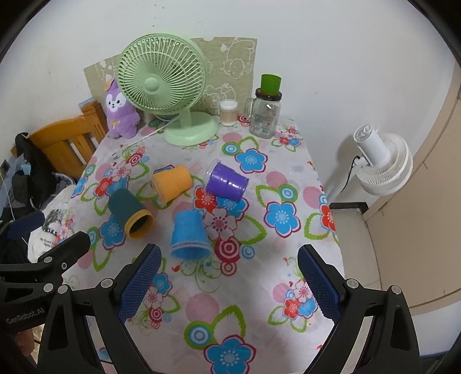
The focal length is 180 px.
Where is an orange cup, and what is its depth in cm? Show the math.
Location: (170, 183)
Edge pixels: (166, 170), (179, 195)
Size in pixels = sqrt((179 - 166)**2 + (195 - 170)**2) = 28 px
Physical size ~ 5.8 cm
Depth = focal length * physical size / size in pixels = 180 * 5.8 / 28 = 37.3 cm
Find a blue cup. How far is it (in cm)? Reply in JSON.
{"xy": [189, 238], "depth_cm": 26.3}
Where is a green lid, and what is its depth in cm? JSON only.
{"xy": [269, 82], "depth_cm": 37.2}
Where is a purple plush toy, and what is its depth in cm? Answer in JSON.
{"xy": [122, 114], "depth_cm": 45.3}
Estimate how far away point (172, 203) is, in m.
0.378
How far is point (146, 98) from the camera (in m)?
0.324
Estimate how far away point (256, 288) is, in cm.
28.1
